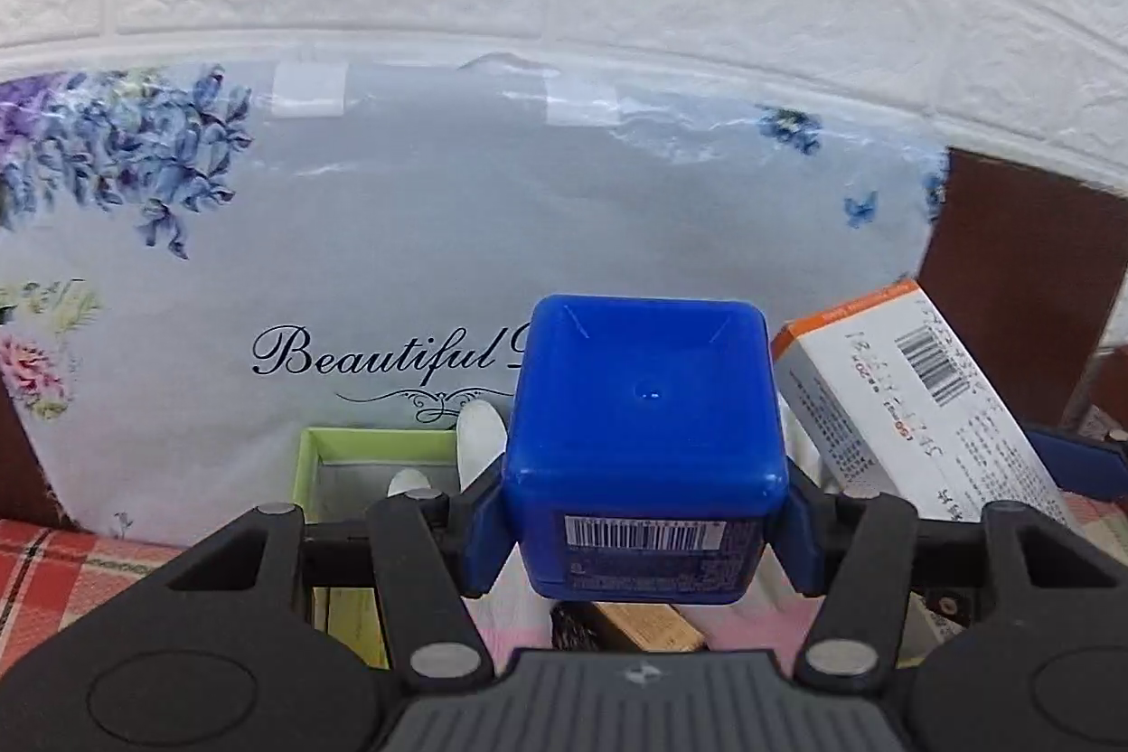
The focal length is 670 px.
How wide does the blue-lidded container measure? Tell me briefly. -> Something like 2.0 in.
